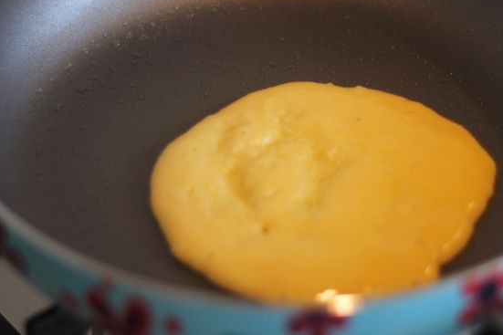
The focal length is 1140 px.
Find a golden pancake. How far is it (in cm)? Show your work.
Pixel: (320, 192)
Edge pixels: (151, 200), (493, 183)
Apparent span = √((493 − 151)² + (200 − 183)²) = 342 px
Actual span ≈ 11.8 cm
Distance from the camera = focal length × actual span ÷ apparent span = 1140 × 11.8 ÷ 342 = 39.3 cm
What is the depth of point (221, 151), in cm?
40.9
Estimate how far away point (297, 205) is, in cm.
38.6
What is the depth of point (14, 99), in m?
0.412
